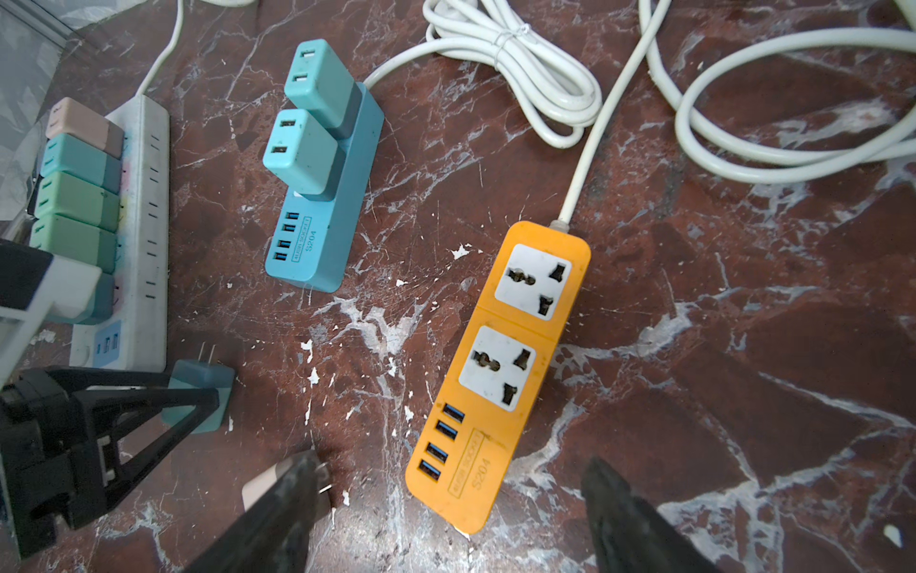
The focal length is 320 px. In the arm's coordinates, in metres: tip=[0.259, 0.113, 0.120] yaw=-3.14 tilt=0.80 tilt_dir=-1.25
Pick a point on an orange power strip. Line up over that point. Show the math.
Orange power strip: at (500, 377)
Where the gripper would land: (496, 437)
Error right in the picture: about 0.003 m
Error up in the picture: about 0.029 m
Picture right, in the arm's axes = (cos(yaw), sin(yaw)) = (cos(-3.14), sin(-3.14)) = (-1.000, -0.002)
Picture up, in the arm's axes = (-sin(yaw), cos(yaw)) = (0.002, -1.000)
Move = error right * picture right + error up * picture up = 0.003 * (-1.000, -0.002) + 0.029 * (0.002, -1.000) = (-0.003, -0.029) m
Goal = tip + move = (0.259, 0.113) + (-0.003, -0.029) = (0.256, 0.084) m
Length of the move = sqrt((-0.003)^2 + (-0.029)^2) = 0.029 m
Lined up already (within 0.02 m)? 0.029 >= 0.02, so no
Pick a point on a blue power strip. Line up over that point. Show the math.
Blue power strip: at (331, 208)
Where the gripper would land: (496, 437)
Error right in the picture: about -0.117 m
Error up in the picture: about 0.143 m
Picture right, in the arm's axes = (cos(yaw), sin(yaw)) = (cos(-3.14), sin(-3.14)) = (-1.000, -0.002)
Picture up, in the arm's axes = (-sin(yaw), cos(yaw)) = (0.002, -1.000)
Move = error right * picture right + error up * picture up = -0.117 * (-1.000, -0.002) + 0.143 * (0.002, -1.000) = (0.117, -0.143) m
Goal = tip + move = (0.259, 0.113) + (0.117, -0.143) = (0.376, -0.030) m
Length of the move = sqrt(0.117^2 + (-0.143)^2) = 0.185 m
Lined up already (within 0.02 m)? 0.185 >= 0.02, so no
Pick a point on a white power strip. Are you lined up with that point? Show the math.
White power strip: at (149, 223)
Where the gripper would land: (496, 437)
Error right in the picture: about -0.342 m
Error up in the picture: about 0.170 m
Picture right, in the arm's axes = (cos(yaw), sin(yaw)) = (cos(-3.14), sin(-3.14)) = (-1.000, -0.002)
Picture up, in the arm's axes = (-sin(yaw), cos(yaw)) = (0.002, -1.000)
Move = error right * picture right + error up * picture up = -0.342 * (-1.000, -0.002) + 0.170 * (0.002, -1.000) = (0.342, -0.169) m
Goal = tip + move = (0.259, 0.113) + (0.342, -0.169) = (0.601, -0.056) m
Length of the move = sqrt(0.342^2 + (-0.169)^2) = 0.381 m
Lined up (within 0.02 m)? 0.381 >= 0.02, so no
